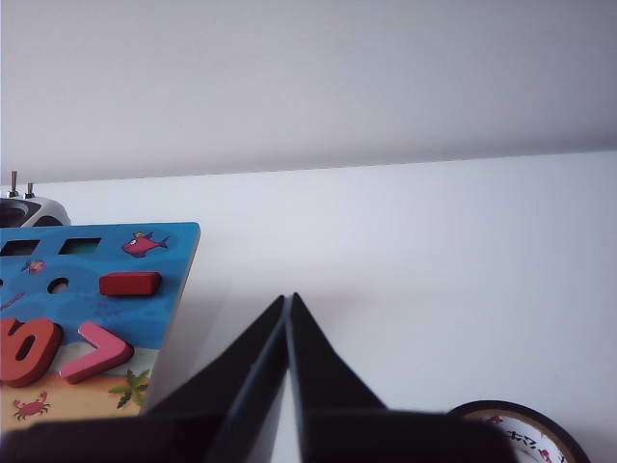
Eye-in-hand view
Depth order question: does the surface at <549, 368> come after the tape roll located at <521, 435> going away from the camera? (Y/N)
Y
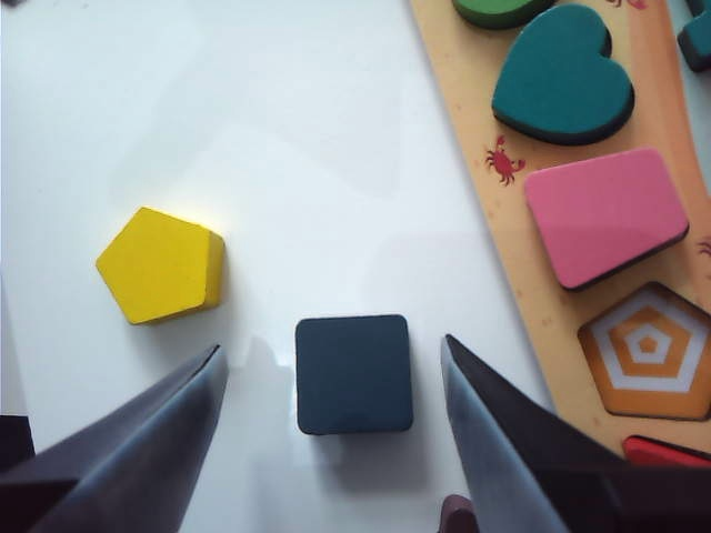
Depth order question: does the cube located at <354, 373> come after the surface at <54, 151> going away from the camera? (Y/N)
N
